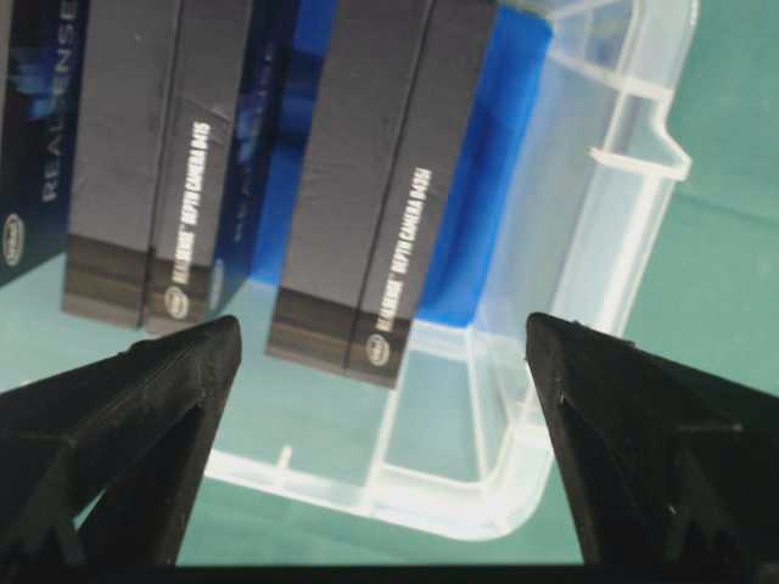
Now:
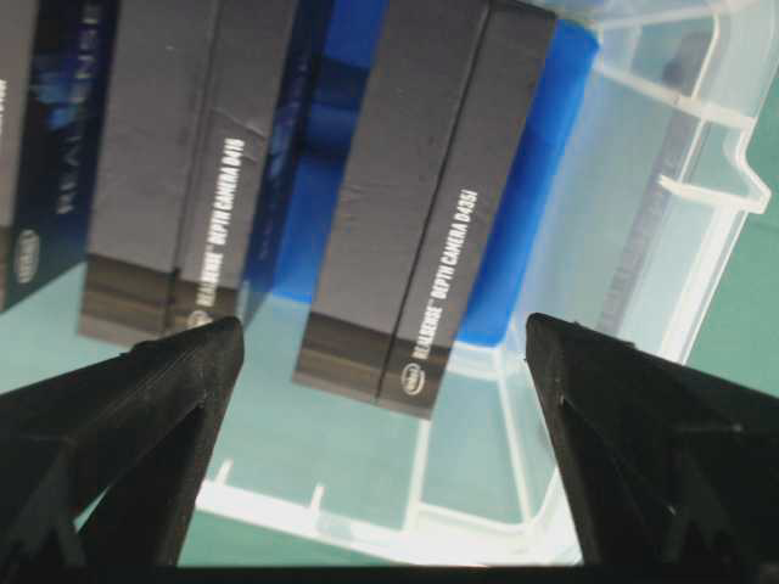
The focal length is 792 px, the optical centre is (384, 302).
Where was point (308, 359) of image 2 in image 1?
[279, 332]
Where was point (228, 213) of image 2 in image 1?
[197, 194]
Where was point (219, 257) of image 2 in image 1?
[191, 236]
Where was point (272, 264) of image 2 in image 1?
[248, 247]
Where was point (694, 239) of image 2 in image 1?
[622, 205]
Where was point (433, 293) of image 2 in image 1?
[393, 268]
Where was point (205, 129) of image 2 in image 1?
[173, 114]
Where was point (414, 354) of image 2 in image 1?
[377, 326]
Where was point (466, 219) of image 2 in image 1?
[421, 196]
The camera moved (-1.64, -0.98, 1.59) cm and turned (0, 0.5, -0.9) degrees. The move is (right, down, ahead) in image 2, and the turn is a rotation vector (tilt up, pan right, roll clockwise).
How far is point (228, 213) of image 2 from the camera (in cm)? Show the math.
In image 1: (197, 194)
Lens distortion: small
With the camera's turn undone = (197, 194) rotated by (0, -0.5, 0.9) degrees = (191, 191)
Disparity in x = 191 - 228 = -37 px
Pixels from centre = 191 - 384 = -193 px
Depth = (focal length * move right - pixels from centre * move ahead) / disparity = (792 * (-1.64) - (-193) * 1.59) / (-37) = (-1298.88 - (-306.87)) / (-37) = -992.01 / (-37) = 26.8 cm
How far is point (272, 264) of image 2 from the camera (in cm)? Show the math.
In image 1: (248, 247)
Lens distortion: small
With the camera's turn undone = (248, 247) rotated by (0, -0.5, 0.9) degrees = (242, 245)
Disparity in x = 242 - 272 = -30 px
Pixels from centre = 242 - 384 = -142 px
Depth = (focal length * move right - pixels from centre * move ahead) / disparity = (792 * (-1.64) - (-142) * 1.59) / (-30) = (-1298.88 - (-225.78)) / (-30) = -1073.1 / (-30) = 35.8 cm
